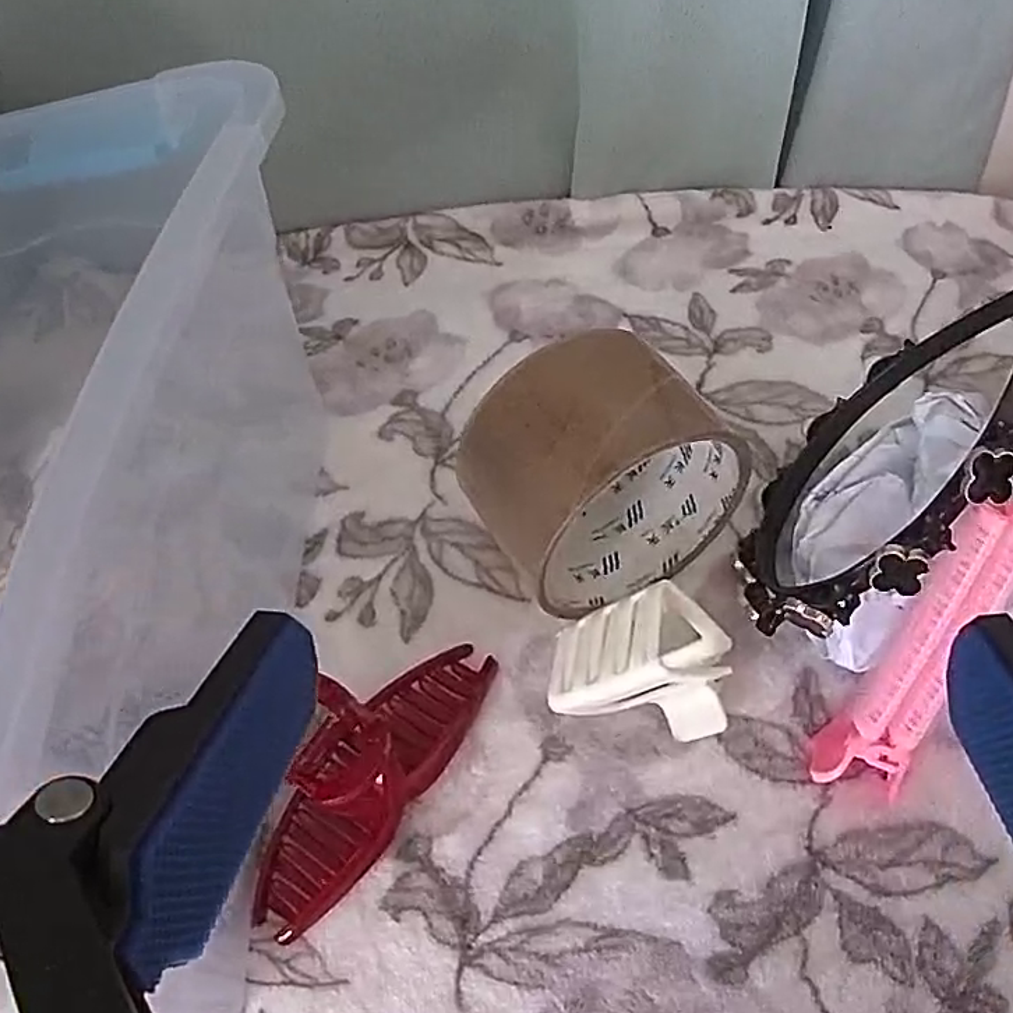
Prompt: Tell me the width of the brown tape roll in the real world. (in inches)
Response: 3.1 in wide.

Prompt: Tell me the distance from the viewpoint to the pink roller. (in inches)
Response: 8.6 in, roughly.

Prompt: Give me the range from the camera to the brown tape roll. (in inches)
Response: Maybe 9.8 in.

